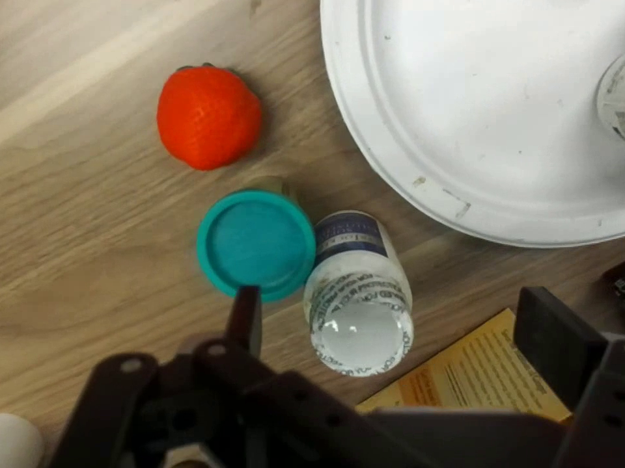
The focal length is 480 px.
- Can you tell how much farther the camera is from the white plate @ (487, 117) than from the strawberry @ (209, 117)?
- 3.9 centimeters
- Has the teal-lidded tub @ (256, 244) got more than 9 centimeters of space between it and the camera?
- Yes
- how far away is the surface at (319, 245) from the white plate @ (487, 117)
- 10.3 centimeters
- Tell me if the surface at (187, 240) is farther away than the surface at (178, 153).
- Yes
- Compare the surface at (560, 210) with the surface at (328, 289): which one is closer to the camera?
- The surface at (328, 289)
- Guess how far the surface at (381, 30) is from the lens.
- 21.5 centimeters
